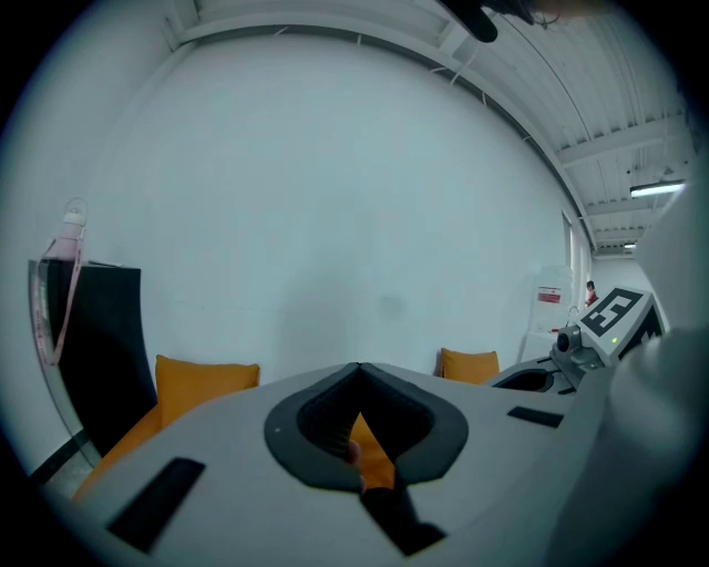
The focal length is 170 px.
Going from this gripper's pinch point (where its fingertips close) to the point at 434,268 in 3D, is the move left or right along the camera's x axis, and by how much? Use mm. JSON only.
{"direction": "right", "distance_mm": 308}

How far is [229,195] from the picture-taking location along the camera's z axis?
0.438 meters

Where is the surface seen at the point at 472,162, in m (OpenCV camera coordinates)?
(0.632, -0.658, 0.678)

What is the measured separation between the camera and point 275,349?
503 mm

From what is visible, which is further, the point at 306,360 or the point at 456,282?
the point at 456,282

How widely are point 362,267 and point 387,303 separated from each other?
0.518ft

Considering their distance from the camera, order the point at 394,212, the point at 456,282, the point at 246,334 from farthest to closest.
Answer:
the point at 456,282 > the point at 394,212 > the point at 246,334

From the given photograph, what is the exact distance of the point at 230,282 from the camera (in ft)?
1.507

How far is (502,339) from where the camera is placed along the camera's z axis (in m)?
0.771

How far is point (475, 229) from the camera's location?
0.683 metres

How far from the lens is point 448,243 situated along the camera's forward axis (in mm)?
643

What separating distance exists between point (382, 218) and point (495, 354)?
878 millimetres

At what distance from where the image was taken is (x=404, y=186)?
23.15 inches

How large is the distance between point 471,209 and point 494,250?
10.06 inches

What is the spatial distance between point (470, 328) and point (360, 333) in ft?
1.784

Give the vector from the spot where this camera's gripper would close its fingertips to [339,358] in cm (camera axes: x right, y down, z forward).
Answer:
(-6.4, 21.0, 44.8)

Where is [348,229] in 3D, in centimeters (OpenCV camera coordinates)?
(-2.4, -18.0, 54.6)

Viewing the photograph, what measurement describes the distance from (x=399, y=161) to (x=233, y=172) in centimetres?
62.3

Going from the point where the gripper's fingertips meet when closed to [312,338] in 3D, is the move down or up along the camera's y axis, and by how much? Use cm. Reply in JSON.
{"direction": "down", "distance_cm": 13.0}

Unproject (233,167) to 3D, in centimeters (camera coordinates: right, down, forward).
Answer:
(-42.1, -39.9, 43.1)

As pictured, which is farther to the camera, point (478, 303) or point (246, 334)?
point (478, 303)

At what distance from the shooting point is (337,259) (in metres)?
0.542

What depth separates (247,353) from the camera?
47.9 cm

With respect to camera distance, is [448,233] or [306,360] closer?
[306,360]

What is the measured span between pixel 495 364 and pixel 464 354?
24.0cm

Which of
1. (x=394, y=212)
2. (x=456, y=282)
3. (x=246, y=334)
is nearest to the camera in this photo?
(x=246, y=334)

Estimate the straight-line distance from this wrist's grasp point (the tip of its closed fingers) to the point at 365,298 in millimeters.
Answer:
461
